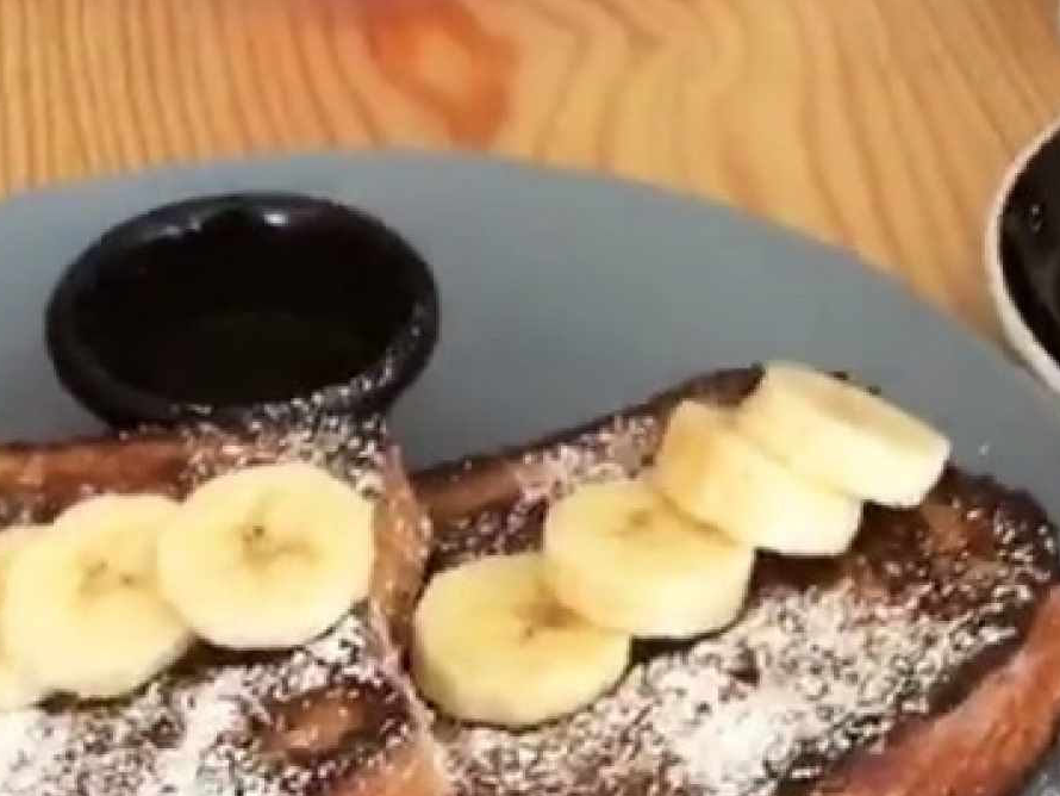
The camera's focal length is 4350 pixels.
| sensor-to-banana slice at [510, 646] distance | 68.9 centimeters. |
| farther item, the black bowl at [243, 315] vs the french toast at [740, 731] | The black bowl. |
| the spot at [755, 489] camera range | 69.6 centimeters. |
